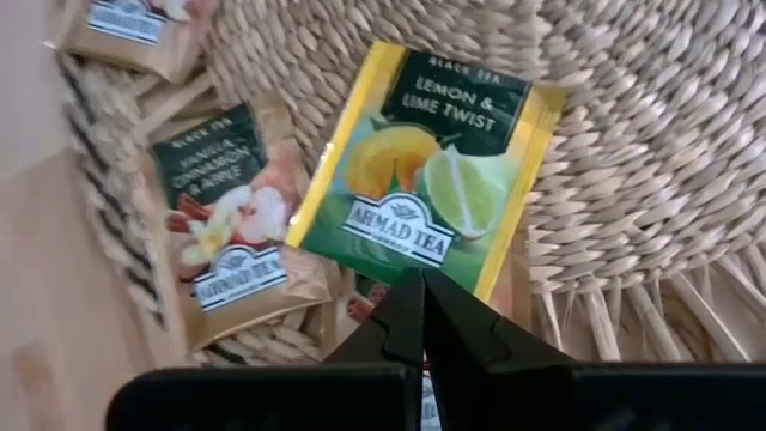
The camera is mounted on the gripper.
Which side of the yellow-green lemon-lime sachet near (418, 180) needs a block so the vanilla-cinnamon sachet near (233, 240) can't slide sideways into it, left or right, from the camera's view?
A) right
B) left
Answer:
B
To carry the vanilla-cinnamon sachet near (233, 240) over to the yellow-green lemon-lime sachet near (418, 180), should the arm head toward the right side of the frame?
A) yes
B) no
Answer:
A
